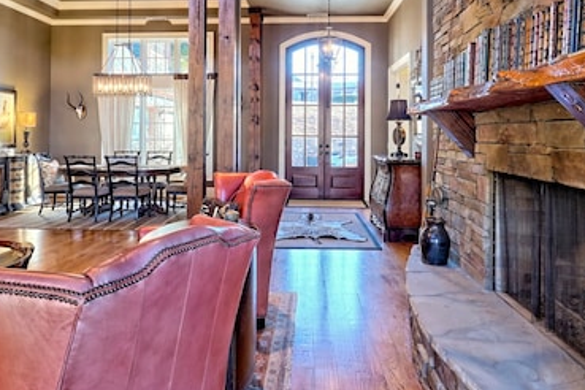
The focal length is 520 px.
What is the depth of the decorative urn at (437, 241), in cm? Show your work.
Opposite edges: (438, 217), (432, 265)
Actual span: about 30.2 cm
Span in pixels = sqrt((438 - 432)^2 + (265 - 217)^2) = 48 px
Distance = focal length * actual span / span in pixels = 520 * 30.2 / 48 = 327.2 cm
